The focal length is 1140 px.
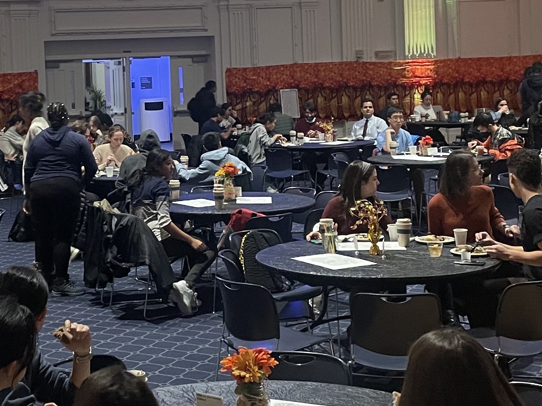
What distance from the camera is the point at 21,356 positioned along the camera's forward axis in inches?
118

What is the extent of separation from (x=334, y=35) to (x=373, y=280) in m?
14.6

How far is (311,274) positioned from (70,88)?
553 inches

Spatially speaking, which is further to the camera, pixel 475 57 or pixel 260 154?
pixel 475 57

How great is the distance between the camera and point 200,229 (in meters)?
8.88

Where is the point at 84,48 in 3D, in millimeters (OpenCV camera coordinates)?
(-3148, -2620, 19104)

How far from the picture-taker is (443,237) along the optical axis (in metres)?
6.37

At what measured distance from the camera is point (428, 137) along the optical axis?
12.7 meters

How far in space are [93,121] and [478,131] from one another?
215 inches

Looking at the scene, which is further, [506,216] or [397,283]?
[506,216]

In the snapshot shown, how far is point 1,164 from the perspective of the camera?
598 inches

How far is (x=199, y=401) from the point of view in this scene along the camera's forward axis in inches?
128

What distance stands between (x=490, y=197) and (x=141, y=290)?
3590mm

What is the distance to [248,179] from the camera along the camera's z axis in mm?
10952

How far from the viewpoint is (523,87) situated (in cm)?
1799

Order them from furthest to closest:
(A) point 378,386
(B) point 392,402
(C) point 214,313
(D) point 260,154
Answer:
1. (D) point 260,154
2. (C) point 214,313
3. (A) point 378,386
4. (B) point 392,402

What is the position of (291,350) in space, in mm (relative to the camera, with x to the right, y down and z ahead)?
(98, 721, 5577)

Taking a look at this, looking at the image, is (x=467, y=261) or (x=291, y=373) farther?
(x=467, y=261)

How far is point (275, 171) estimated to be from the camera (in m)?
13.4

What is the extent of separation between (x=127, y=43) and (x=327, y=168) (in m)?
6.04

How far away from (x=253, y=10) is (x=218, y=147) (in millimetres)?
7271

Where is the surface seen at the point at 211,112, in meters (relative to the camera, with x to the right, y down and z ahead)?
(-0.93, -1.42, 17.73)

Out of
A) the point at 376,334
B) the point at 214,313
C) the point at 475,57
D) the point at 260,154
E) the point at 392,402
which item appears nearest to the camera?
the point at 392,402
